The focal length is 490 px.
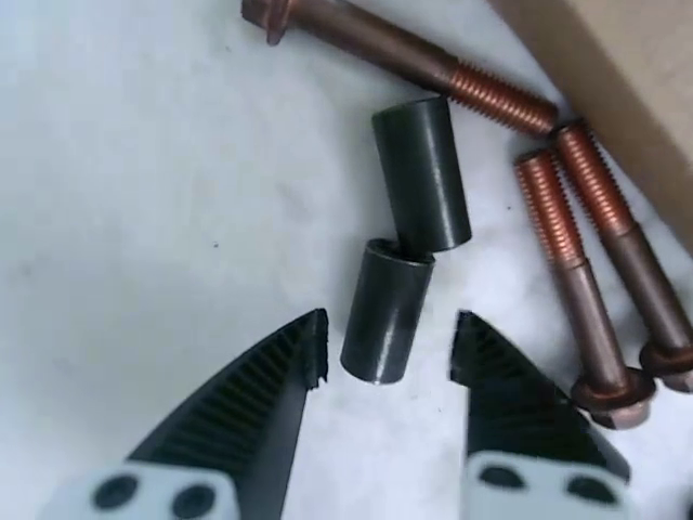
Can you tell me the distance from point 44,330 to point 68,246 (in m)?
0.027

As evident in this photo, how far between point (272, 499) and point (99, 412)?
0.078 metres

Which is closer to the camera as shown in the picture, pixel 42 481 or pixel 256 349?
pixel 256 349

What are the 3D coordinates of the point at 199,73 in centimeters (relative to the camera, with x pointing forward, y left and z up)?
(12.0, 3.9, 4.6)

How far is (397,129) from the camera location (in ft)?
0.373

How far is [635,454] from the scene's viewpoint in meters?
0.146

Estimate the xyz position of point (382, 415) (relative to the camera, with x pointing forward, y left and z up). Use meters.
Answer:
(0.145, -0.007, -0.046)

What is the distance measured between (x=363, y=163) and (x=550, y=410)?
72mm

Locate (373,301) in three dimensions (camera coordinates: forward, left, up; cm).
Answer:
(12.6, -0.4, -1.1)

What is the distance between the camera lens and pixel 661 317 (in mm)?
127

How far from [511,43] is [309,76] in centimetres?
5.0

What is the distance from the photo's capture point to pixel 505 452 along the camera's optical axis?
0.082m

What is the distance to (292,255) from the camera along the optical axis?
0.131 meters

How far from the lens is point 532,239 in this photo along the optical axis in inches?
5.23

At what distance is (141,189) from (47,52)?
0.127 feet

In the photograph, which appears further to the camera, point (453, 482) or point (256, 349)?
point (453, 482)

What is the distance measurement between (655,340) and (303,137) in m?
0.108

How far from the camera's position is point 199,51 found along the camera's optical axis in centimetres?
11.9

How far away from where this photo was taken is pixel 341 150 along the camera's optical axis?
125mm

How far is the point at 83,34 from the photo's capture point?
11.8cm
